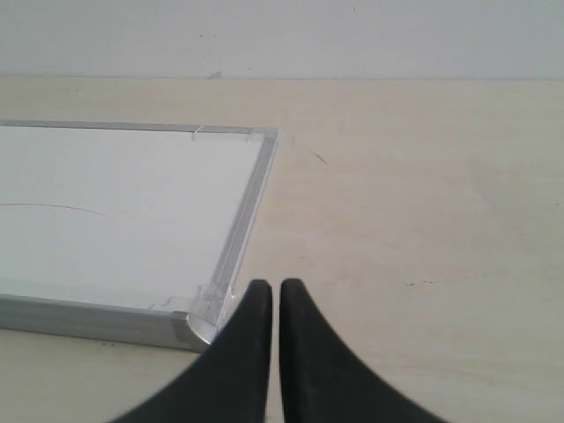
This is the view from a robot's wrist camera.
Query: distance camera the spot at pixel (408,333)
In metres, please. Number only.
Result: 0.302
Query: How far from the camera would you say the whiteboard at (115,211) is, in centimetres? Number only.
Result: 42.6
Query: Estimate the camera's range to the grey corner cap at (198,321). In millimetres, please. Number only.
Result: 297
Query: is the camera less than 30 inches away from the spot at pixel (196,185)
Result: yes
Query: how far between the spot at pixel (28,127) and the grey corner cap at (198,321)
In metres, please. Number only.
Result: 0.438
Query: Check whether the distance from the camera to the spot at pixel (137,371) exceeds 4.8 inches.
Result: yes
